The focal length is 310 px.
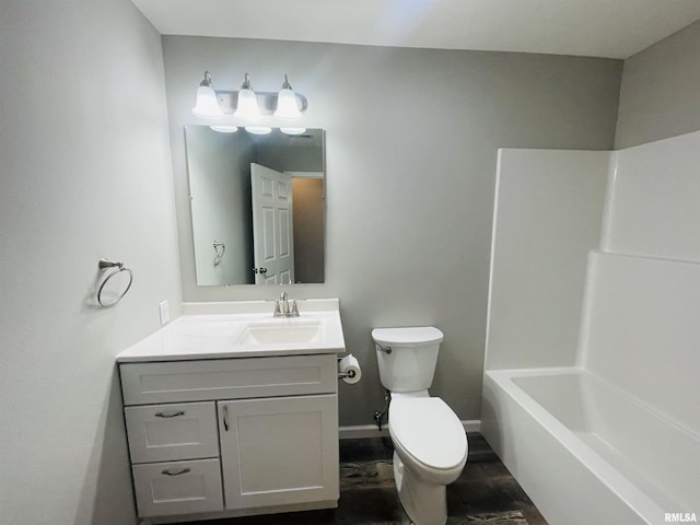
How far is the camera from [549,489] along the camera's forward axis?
140 cm

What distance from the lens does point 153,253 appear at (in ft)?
4.80

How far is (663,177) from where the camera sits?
155cm

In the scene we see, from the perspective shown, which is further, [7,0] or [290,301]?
[290,301]

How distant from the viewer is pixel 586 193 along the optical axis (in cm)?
182

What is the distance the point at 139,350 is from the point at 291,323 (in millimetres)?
681

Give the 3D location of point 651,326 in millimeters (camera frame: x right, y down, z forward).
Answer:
(1540, 327, 1560)

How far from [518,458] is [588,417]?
584 mm

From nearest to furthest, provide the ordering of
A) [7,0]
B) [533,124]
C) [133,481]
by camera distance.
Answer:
[7,0] → [133,481] → [533,124]

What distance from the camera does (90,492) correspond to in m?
1.06

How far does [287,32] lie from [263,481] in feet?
7.05

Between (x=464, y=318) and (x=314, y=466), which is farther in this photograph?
(x=464, y=318)

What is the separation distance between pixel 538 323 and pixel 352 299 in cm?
117

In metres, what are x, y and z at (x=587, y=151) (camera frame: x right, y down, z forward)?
(1.40, -0.65, 1.79)

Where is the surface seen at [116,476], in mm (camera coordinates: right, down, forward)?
(-918, 841, 1200)

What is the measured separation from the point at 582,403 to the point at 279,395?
1.82 m

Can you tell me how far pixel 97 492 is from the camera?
1.10m

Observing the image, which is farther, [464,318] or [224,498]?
[464,318]

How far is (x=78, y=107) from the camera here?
40.1 inches

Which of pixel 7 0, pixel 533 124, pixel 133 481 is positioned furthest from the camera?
pixel 533 124

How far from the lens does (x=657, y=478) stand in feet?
4.76

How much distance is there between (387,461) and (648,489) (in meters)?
1.24

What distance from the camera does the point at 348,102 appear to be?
168cm
